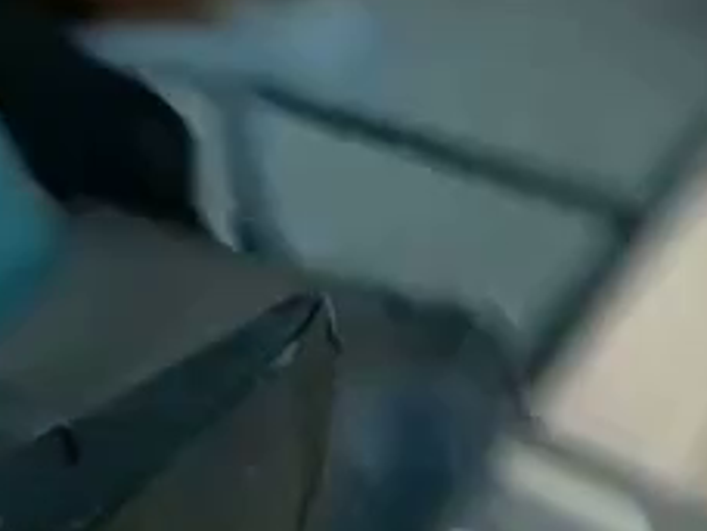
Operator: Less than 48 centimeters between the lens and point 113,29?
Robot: No
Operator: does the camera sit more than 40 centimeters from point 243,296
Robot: Yes
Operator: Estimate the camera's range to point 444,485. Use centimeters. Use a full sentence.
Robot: Point 444,485 is at a depth of 32.1 centimeters.
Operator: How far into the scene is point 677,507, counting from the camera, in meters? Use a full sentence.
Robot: The z-distance from the camera to point 677,507 is 0.346 meters.
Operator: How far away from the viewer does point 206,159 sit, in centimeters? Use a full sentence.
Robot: Point 206,159 appears at a camera distance of 91.8 centimeters.
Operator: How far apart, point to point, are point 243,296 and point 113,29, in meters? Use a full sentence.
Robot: Measured point to point, point 243,296 and point 113,29 are 0.306 meters apart.
